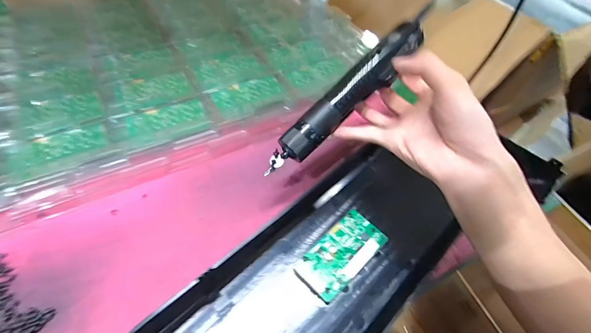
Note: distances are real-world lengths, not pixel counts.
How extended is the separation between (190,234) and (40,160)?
184mm

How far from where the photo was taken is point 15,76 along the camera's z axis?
417 millimetres

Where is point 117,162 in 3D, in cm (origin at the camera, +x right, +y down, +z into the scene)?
(-20.4, -0.5, 36.3)

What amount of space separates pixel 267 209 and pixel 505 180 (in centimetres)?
22.5

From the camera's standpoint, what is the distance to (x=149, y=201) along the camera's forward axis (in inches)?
13.88

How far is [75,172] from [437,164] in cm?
36.2

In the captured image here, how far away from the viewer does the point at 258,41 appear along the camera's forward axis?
0.518 m

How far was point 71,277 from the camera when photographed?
0.295m

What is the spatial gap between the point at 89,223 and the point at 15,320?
0.316ft

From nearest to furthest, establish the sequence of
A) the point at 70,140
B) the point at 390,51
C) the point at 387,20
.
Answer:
the point at 390,51
the point at 70,140
the point at 387,20

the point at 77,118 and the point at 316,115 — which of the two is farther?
the point at 77,118

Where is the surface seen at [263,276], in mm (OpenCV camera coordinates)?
(-32, 108, 312)

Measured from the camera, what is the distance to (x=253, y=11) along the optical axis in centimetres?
56.6

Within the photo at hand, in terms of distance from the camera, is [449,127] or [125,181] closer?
[449,127]

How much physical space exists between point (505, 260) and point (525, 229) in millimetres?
33

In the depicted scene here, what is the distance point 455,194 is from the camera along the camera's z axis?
25.5 cm

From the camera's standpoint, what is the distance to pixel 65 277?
11.60 inches

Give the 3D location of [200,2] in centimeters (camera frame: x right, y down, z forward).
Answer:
(-17.3, -29.9, 57.9)

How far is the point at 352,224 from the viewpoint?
0.342 meters

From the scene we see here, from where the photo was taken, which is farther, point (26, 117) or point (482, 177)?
point (26, 117)

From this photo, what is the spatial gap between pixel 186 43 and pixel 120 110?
0.164m

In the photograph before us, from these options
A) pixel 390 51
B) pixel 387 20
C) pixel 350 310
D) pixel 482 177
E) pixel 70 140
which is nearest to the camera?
pixel 482 177

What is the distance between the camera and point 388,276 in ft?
1.042
